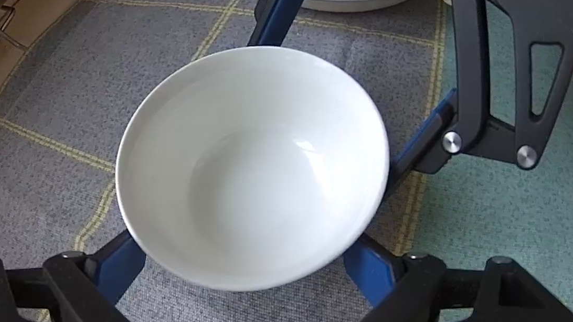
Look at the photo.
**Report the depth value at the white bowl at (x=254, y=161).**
0.174 meters.

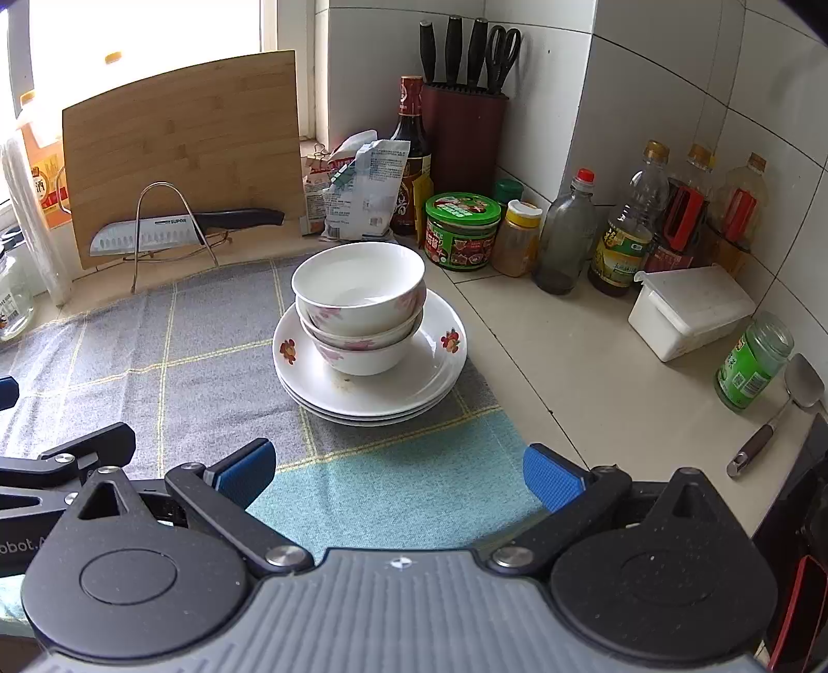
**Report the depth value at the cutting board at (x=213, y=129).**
0.411 meters.

